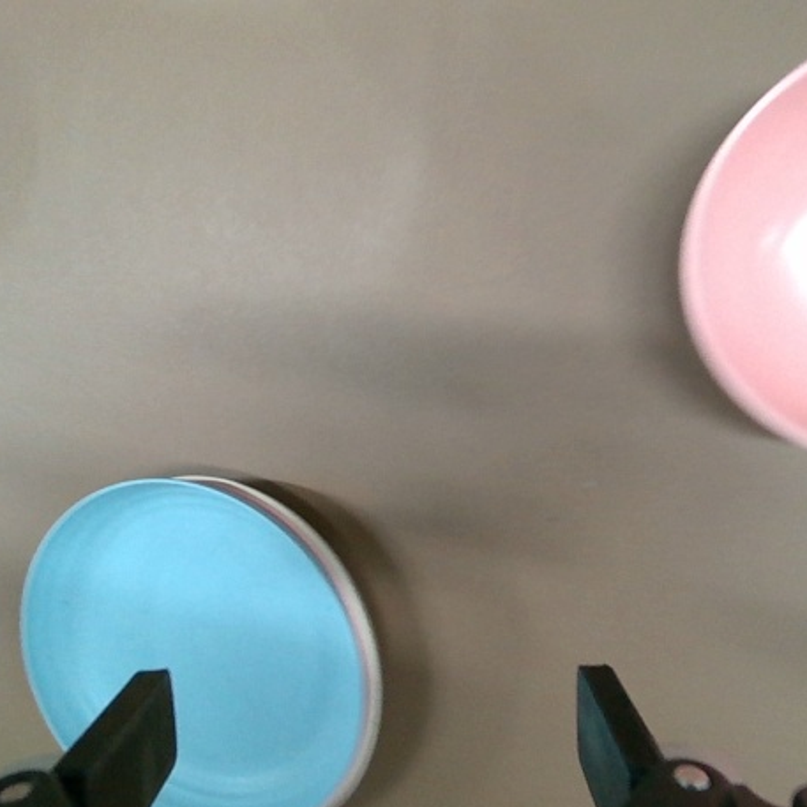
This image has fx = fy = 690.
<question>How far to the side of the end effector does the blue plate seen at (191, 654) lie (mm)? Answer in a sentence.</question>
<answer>The arm's lateral step to align the jaws with the blue plate seen at (191, 654) is 115 mm left.</answer>
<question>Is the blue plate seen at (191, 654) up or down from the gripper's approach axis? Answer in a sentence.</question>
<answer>In the end effector's frame, pointing straight at the blue plate seen at (191, 654) requires the gripper to move down.</answer>
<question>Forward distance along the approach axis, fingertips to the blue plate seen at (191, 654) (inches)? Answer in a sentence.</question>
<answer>Measured along the approach axis, the fingertips are short of the blue plate seen at (191, 654) by 8.0 in.</answer>
